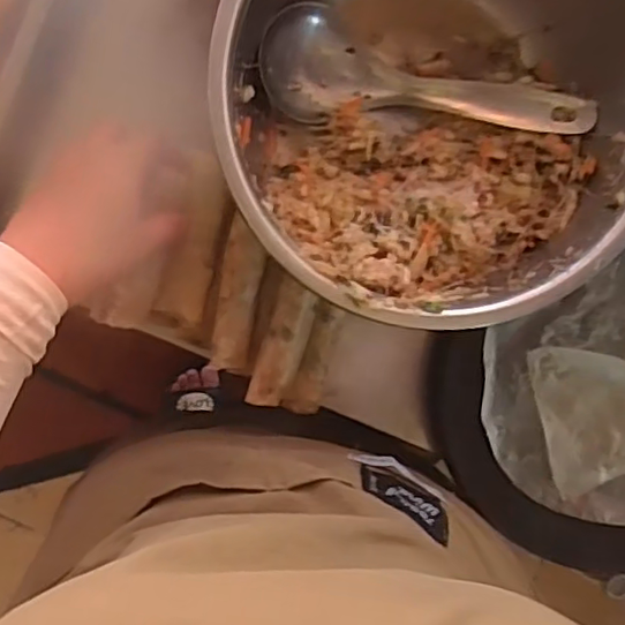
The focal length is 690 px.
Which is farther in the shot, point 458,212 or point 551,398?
point 551,398

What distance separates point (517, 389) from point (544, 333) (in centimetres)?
4.5

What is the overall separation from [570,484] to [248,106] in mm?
354

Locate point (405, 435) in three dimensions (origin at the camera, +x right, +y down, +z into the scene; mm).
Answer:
(70, 97, 545)

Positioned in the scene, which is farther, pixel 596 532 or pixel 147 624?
pixel 596 532

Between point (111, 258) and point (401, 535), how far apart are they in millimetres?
212

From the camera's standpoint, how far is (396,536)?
0.329 metres

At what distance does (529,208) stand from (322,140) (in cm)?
14.8

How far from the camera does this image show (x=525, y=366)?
52.2 cm

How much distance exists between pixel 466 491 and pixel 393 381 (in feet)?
0.318

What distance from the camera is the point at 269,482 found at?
0.366 metres

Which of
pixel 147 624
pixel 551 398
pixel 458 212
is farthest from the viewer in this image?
pixel 551 398

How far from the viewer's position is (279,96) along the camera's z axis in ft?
1.605

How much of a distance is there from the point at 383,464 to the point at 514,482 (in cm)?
13.3

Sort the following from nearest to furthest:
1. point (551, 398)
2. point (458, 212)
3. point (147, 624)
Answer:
point (147, 624)
point (458, 212)
point (551, 398)

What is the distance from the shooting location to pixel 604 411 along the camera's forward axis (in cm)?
53.2

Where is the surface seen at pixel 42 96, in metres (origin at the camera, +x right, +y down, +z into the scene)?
(-0.200, -0.158, 0.503)

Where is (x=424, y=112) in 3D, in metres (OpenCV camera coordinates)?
(0.077, -0.141, 0.529)

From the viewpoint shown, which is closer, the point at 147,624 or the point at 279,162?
the point at 147,624

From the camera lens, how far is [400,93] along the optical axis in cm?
51.3

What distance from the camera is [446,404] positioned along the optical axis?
0.526 metres

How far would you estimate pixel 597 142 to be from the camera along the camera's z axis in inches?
19.54

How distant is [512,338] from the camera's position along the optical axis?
0.517 metres
